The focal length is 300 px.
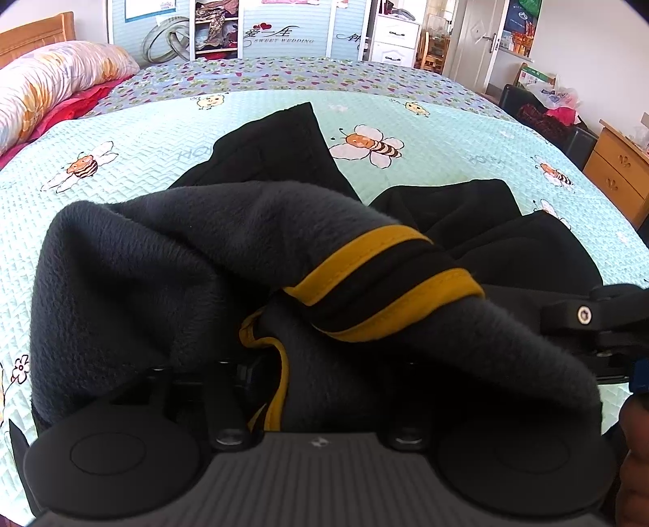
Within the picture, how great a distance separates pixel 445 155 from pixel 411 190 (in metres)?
0.221

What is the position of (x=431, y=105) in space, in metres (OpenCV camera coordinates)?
(0.361, -0.544, 0.813)

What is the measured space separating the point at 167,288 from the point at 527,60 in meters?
2.983

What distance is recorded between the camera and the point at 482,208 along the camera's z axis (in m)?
0.381

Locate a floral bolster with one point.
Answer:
(53,81)

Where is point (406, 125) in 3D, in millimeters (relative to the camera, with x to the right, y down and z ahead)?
(208, -356, 637)

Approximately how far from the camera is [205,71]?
952mm

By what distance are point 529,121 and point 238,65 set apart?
1708 millimetres

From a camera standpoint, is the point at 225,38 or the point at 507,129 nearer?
the point at 507,129

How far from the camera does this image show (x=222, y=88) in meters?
0.765

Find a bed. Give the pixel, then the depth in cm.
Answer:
(162, 134), 50.9 cm

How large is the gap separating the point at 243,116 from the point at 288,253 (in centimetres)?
61.9

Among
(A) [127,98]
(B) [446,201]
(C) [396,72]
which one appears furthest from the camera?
(C) [396,72]

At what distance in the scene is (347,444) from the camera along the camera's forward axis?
61mm

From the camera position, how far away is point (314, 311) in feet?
0.275

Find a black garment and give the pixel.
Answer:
(252, 162)

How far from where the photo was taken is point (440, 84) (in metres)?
1.134

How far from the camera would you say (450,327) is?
68mm

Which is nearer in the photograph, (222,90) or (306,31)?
(222,90)

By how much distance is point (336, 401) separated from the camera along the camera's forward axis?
0.288 ft
